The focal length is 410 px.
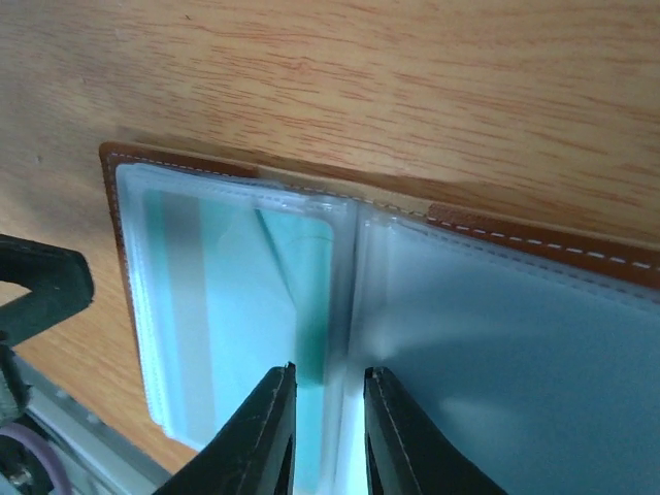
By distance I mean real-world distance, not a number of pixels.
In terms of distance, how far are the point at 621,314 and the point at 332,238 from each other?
5.3 centimetres

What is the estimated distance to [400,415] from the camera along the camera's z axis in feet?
0.226

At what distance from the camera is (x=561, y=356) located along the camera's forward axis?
73 mm

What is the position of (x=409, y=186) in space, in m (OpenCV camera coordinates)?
(0.017, -0.012, 0.084)

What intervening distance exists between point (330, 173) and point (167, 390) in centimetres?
9.2

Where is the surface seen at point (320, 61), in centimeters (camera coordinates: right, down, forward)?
(-0.1, -3.8, 8.5)

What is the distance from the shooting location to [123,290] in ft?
0.493

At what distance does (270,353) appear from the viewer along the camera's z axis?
10.3 centimetres

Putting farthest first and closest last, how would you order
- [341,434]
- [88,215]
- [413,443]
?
[88,215] > [341,434] > [413,443]

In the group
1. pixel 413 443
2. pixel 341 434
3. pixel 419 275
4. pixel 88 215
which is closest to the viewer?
pixel 413 443

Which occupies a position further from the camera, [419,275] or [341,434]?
[341,434]

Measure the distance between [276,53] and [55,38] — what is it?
0.084m

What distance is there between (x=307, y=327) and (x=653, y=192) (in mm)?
70

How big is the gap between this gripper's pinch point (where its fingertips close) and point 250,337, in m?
0.025

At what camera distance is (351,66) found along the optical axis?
82 mm

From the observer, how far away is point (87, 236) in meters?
0.151

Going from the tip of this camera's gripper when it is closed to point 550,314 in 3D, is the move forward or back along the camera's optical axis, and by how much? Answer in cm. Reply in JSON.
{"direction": "back", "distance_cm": 2.4}

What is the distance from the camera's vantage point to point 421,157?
0.265 ft

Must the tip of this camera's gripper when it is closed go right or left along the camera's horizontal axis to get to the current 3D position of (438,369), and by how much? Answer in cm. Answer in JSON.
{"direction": "right", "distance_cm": 2.3}

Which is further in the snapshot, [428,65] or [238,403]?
[238,403]

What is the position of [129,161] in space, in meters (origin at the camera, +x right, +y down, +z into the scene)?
(-0.061, -0.026, 0.125)

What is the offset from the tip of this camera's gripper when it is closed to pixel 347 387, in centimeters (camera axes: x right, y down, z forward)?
(0.4, 0.1, 0.4)

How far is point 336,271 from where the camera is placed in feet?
0.291

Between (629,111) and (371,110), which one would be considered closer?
(629,111)

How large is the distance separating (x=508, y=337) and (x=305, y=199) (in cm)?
4.9

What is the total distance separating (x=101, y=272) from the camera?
154 millimetres

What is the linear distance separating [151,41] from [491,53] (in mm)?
86
